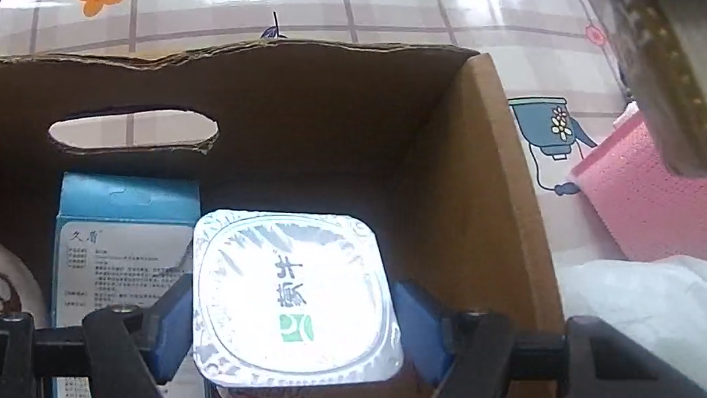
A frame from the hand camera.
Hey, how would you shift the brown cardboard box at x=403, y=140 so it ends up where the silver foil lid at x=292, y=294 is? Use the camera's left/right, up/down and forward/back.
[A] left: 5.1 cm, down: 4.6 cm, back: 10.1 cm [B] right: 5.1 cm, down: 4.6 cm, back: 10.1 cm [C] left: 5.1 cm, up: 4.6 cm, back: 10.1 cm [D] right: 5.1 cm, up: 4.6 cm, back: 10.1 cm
[A]

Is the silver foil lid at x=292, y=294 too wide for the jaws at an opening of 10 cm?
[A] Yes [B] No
[B]

